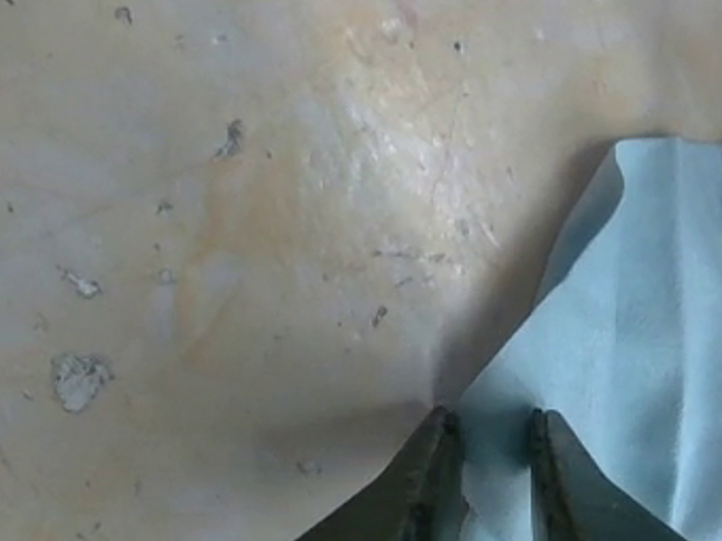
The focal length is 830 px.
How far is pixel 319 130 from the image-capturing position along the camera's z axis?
13.9 cm

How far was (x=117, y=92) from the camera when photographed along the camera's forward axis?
13.0 centimetres

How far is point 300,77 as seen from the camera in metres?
0.14

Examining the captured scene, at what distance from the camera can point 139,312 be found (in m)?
0.13

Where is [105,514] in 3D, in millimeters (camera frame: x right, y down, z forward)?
(-40, 39, 136)

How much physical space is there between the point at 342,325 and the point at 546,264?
4.1 centimetres

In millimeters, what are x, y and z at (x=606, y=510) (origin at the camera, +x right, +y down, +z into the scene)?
(29, 28, 93)

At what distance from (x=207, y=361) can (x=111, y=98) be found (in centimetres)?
4.2

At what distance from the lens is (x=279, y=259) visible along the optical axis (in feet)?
0.46

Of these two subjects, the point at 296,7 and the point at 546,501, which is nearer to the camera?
the point at 546,501

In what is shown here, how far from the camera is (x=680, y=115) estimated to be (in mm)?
159

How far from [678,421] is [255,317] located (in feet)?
0.29

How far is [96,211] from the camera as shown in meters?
0.13

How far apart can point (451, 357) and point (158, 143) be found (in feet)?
0.20

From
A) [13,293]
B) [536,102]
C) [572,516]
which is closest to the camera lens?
[572,516]

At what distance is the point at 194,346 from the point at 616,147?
8.4 centimetres

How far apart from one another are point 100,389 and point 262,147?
0.04 m

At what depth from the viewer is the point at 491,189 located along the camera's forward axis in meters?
0.15

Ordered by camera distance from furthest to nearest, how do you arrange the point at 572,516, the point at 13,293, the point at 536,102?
the point at 536,102
the point at 13,293
the point at 572,516

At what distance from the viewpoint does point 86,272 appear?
0.432ft

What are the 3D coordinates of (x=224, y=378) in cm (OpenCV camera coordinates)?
(-2.2, 1.8, 13.9)

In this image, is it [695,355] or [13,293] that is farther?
[695,355]

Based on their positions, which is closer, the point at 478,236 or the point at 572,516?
the point at 572,516
